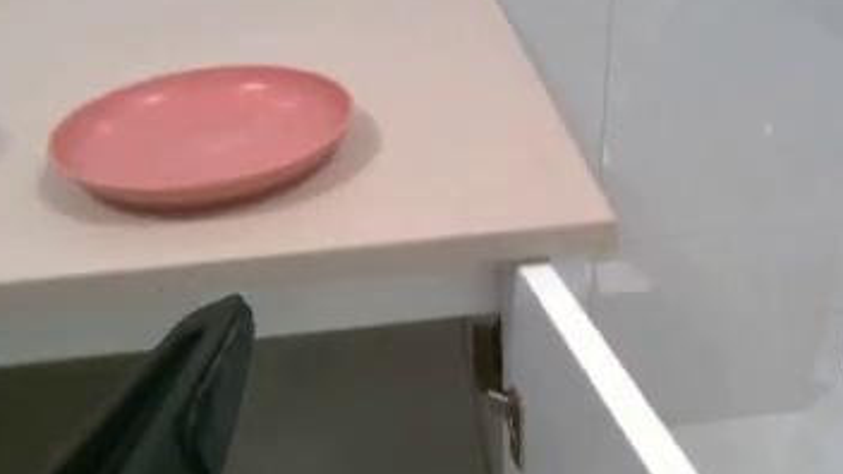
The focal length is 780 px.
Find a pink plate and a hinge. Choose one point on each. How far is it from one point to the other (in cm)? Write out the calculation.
Pink plate: at (197, 137), depth ≈ 46.6 cm
Hinge: at (504, 400), depth ≈ 46.1 cm
Difference in the image plane ≈ 24.1 cm
Depth difference = 46.6 - 46.1 = 0.5 cm
Total distance = √(difference in the image plane² + depth difference²) = √(24.1² + 0.5²) = 24.1 cm
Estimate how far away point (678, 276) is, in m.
1.189
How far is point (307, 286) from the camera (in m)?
0.376
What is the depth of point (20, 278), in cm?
35.3
